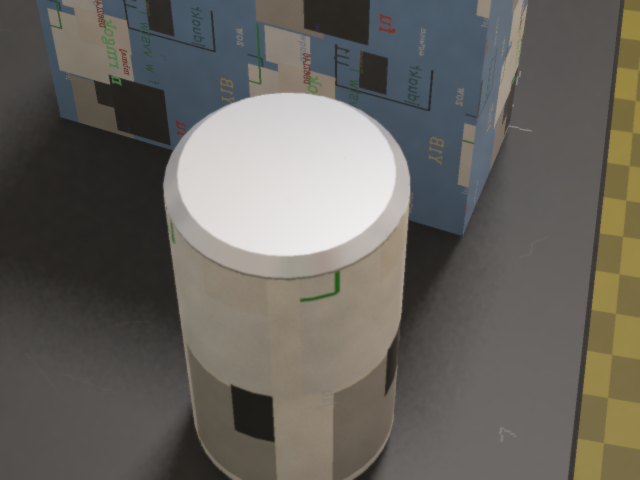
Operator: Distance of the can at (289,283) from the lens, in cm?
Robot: 35.6
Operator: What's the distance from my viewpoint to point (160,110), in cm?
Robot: 52.6
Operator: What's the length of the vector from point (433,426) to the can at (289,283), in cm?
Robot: 12.8
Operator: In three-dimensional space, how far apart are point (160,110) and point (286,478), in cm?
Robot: 16.1
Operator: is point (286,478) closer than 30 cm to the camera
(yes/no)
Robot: no
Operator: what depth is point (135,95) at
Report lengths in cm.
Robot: 52.5
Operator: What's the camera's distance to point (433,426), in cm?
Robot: 46.4
